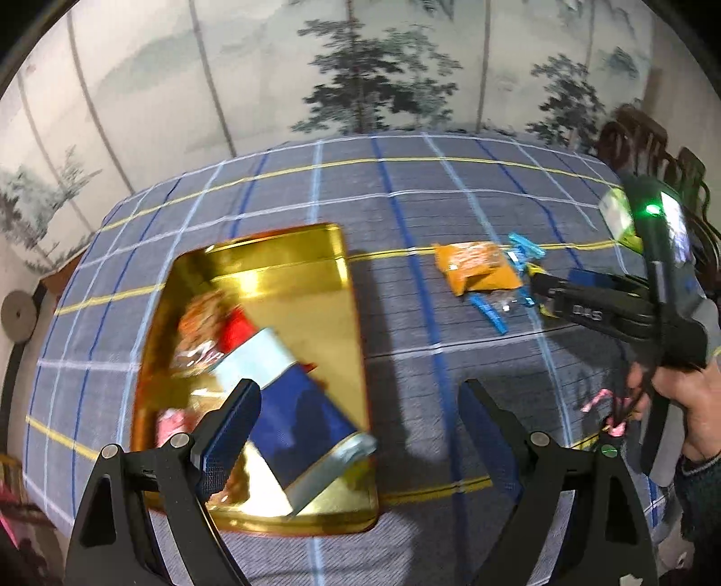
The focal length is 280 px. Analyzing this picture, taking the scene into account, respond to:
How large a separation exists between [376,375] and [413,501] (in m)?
0.099

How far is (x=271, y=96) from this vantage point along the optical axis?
0.706 meters

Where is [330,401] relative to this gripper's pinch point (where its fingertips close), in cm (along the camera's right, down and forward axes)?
(-1.5, 1.6, 1.1)

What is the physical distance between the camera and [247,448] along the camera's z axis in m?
0.178

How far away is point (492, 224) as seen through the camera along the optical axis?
29.9 centimetres

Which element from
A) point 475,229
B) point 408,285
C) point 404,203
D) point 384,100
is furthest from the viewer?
point 384,100

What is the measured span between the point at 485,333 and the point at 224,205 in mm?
386

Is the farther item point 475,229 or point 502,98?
point 502,98

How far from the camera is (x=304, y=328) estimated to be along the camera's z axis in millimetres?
236

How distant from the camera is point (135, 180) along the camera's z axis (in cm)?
78.7

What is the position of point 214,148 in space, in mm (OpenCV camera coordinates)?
(-552, -604, 829)

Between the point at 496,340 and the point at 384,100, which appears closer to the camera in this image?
the point at 496,340

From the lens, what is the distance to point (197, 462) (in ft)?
0.200

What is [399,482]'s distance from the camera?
16.0 cm

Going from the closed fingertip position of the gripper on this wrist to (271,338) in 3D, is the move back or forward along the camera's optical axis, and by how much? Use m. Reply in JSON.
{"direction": "forward", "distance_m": 0.052}

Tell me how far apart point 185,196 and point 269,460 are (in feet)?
1.579

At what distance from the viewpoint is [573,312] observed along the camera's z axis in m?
0.143

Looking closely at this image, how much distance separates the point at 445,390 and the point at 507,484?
0.450 ft

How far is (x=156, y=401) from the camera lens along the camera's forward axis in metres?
0.173

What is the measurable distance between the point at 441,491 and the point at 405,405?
70 mm

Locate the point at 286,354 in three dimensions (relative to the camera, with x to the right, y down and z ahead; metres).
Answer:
(-0.046, 0.030, 0.169)

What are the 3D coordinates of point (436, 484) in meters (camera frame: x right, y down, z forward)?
(0.053, 0.121, 0.157)

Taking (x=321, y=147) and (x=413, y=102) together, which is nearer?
(x=321, y=147)

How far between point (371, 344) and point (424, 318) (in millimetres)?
50

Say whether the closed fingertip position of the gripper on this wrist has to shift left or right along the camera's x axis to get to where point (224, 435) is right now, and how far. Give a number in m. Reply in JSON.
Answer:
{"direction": "left", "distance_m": 0.043}

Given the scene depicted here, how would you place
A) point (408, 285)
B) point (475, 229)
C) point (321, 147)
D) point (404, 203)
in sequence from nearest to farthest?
1. point (408, 285)
2. point (475, 229)
3. point (404, 203)
4. point (321, 147)

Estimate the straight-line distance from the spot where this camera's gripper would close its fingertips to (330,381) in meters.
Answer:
0.084
